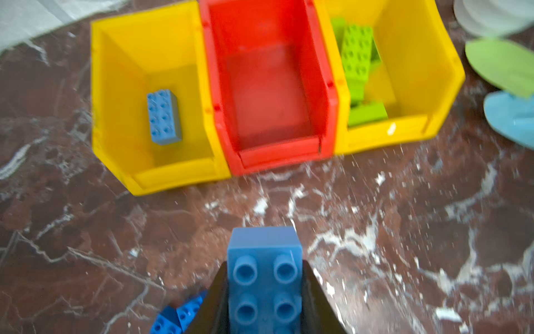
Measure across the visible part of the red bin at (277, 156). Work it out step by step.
Physical size ≈ 12.0 cm
Edges: (210, 89), (332, 72)
Size in the image = √((332 − 210)² + (89 − 72)²) = 123 px
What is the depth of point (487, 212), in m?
0.230
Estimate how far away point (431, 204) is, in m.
0.234
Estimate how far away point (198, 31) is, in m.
0.198
